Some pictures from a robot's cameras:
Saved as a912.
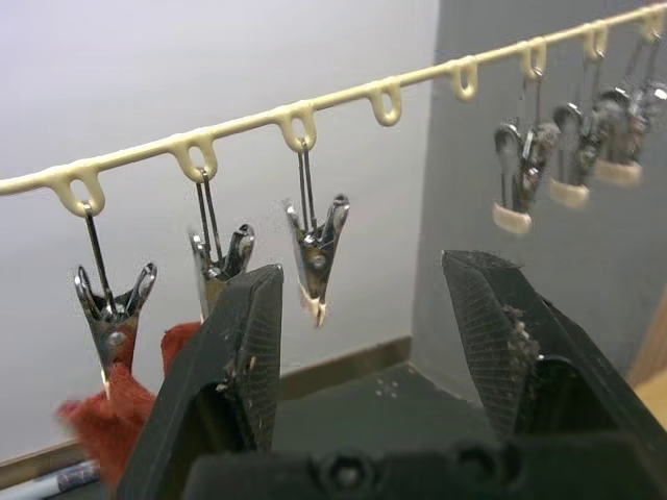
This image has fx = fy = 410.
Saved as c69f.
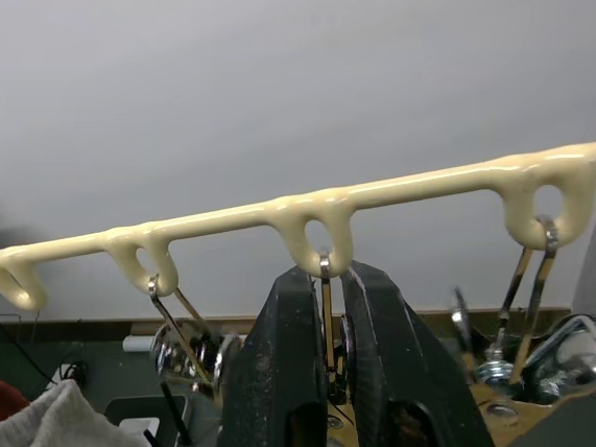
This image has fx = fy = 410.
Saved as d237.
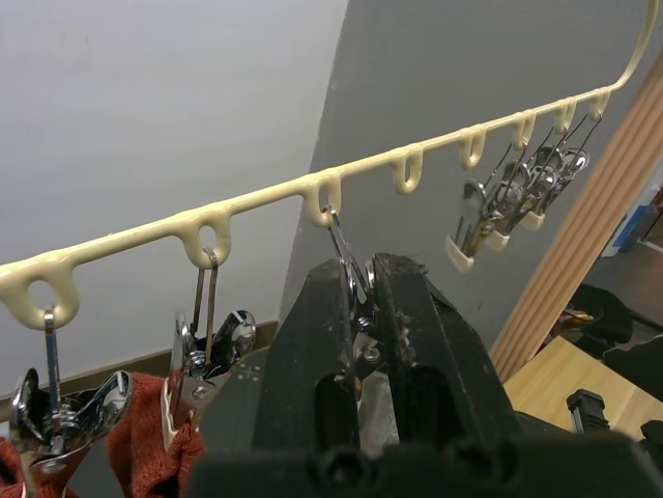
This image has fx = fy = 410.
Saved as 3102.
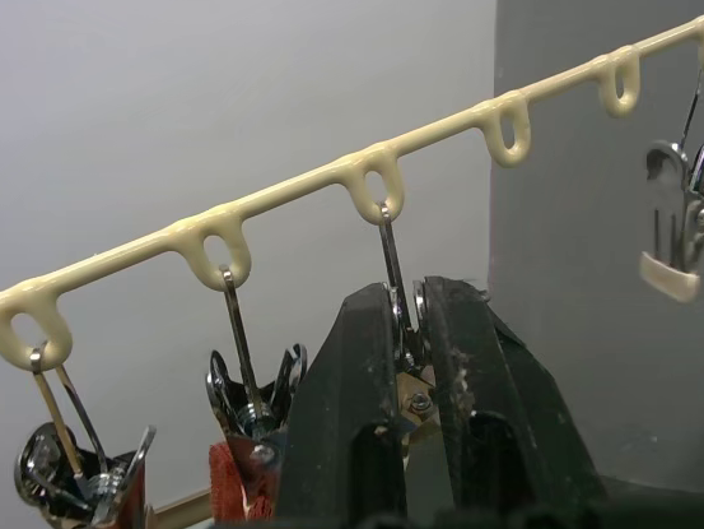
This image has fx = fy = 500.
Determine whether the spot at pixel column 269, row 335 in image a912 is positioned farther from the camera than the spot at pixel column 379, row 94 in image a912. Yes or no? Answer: No
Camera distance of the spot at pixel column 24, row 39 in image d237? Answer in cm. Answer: Approximately 60.0 centimetres
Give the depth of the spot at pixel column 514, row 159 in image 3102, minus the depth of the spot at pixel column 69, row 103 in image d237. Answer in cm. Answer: -52.9 centimetres
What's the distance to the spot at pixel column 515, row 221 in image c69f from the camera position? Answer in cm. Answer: Approximately 8.6 centimetres
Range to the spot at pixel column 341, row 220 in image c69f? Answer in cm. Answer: Approximately 8.6 centimetres
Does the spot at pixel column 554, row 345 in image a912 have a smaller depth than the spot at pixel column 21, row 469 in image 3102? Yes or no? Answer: Yes
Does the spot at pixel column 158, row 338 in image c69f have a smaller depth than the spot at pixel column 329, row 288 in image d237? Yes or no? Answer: No
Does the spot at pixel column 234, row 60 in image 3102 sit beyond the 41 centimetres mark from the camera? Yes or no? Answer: Yes
